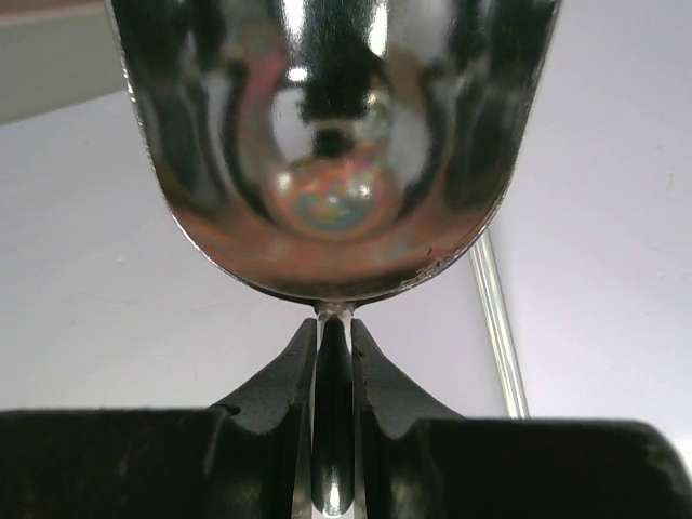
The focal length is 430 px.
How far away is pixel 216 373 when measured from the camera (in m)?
0.566

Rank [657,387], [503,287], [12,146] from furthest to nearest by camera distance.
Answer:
[503,287], [657,387], [12,146]

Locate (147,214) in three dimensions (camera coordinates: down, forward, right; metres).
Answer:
(-0.057, 0.497, -0.234)

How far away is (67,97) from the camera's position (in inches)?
14.45

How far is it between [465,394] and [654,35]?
1.848 ft

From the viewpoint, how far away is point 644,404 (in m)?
0.576

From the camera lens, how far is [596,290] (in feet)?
1.874

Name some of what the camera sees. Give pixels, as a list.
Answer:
- shiny metal scoop [330,162]

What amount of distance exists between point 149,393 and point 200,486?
0.577 m

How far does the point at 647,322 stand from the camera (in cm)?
52.4

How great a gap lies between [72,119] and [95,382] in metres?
0.302

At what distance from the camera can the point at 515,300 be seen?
2.391ft

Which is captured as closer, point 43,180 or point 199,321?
point 43,180

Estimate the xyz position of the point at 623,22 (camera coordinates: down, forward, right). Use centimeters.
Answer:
(-23.6, 41.0, 27.1)

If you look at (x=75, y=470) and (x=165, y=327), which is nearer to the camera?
(x=75, y=470)

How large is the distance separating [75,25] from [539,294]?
661 mm

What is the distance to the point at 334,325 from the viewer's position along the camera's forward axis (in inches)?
4.73

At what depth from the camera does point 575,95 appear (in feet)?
1.579
